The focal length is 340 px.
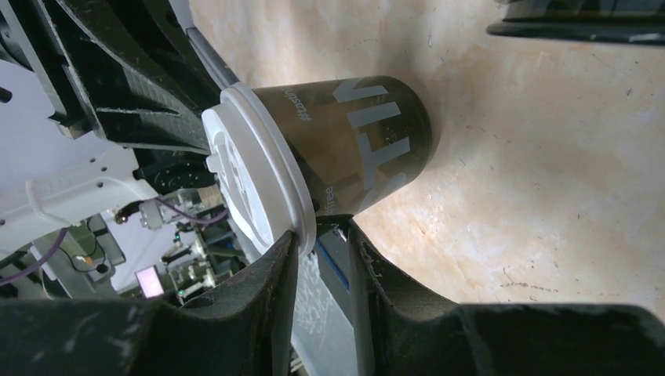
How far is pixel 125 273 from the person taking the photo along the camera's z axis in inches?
130.29

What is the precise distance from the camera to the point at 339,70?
0.807ft

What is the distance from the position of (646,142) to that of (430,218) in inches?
4.70

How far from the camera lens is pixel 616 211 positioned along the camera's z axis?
122 millimetres

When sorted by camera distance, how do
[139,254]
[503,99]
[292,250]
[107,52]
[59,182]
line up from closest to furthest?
[292,250], [503,99], [107,52], [59,182], [139,254]

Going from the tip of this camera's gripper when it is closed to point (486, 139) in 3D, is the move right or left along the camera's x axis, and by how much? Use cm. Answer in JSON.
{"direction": "right", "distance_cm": 7.7}

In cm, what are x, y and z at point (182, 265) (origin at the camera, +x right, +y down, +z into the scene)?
(-140.6, 70.0, 315.3)

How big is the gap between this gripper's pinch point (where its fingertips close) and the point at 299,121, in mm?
51

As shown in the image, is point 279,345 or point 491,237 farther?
point 491,237

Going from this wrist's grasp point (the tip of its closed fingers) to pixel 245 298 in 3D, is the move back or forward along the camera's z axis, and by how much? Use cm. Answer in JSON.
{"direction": "back", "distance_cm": 7.2}

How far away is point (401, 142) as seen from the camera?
0.553 ft

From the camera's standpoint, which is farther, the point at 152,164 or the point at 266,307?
the point at 152,164

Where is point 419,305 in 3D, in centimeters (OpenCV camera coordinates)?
(1.8, 2.4, 7.2)

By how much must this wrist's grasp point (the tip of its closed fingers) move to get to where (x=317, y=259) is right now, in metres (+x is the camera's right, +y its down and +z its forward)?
(-0.015, 0.065, 0.270)

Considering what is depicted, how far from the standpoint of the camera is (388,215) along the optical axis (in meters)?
0.258

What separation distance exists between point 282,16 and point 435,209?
0.211 meters

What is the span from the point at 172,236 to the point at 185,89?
10.861ft

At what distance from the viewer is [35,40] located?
6.49 inches

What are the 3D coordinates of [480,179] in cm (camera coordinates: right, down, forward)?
(7.5, -0.5, 17.1)

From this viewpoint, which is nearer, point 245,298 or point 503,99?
point 245,298

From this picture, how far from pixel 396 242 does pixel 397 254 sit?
0.039 ft

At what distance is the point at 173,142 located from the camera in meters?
0.198

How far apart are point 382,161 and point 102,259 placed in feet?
2.975

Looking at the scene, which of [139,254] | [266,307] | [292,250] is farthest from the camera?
[139,254]

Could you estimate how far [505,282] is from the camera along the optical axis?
0.592 feet

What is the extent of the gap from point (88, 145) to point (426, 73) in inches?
28.93

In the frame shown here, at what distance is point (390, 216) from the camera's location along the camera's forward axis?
25.7 cm
